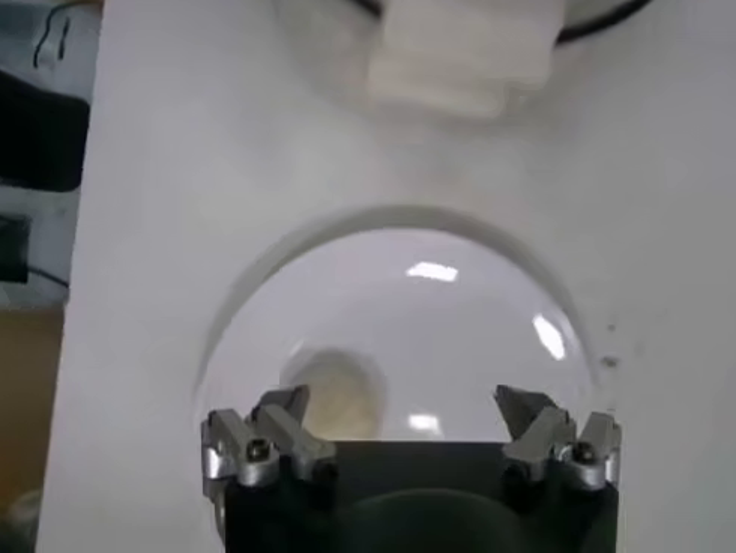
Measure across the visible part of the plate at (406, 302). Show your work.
True span ≈ 27.3 cm
Edge pixels: (225, 332), (578, 336)
Span in the image = √((578 − 225)² + (336 − 332)²) = 353 px
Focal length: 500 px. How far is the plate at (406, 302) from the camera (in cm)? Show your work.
Depth = focal length × true span ÷ span in the image = 500 × 27.3 ÷ 353 = 38.7 cm
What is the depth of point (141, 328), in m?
0.384
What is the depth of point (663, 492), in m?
0.421
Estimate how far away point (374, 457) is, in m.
0.158
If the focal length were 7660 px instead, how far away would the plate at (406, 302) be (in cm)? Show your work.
Depth = focal length × true span ÷ span in the image = 7660 × 27.3 ÷ 353 = 592.4 cm
